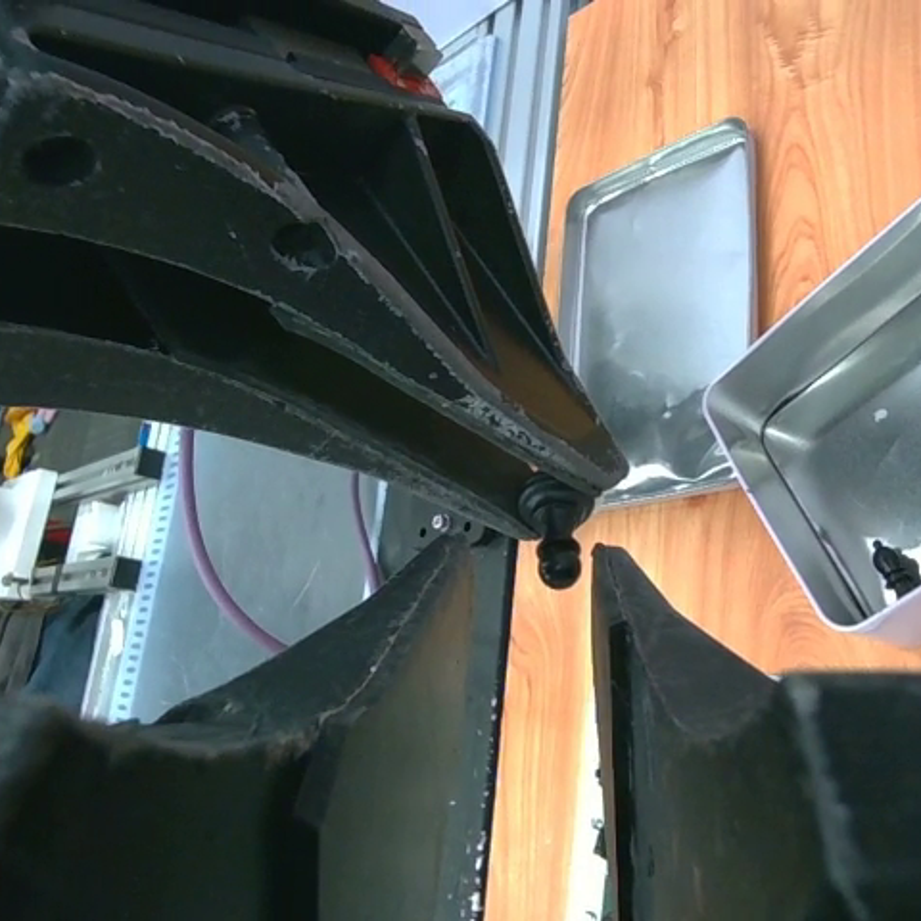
(1) Looking at the image, is the black pawn near <900, 570> situated on the gripper's left or right?
Solution: right
(2) How far in the gripper's pointing direction does the metal tin near <657, 296> lie beyond the fingertips? (in cm) A rough figure will do.
Solution: ~26 cm
(3) Along the approach vector, what's the offset from the TCP to the black pawn near <900, 570>? (in cm) A rough figure will do.
Solution: ~8 cm
(4) Tell me which way, left or right, the TCP should go for the metal tin near <657, 296>.
Solution: right
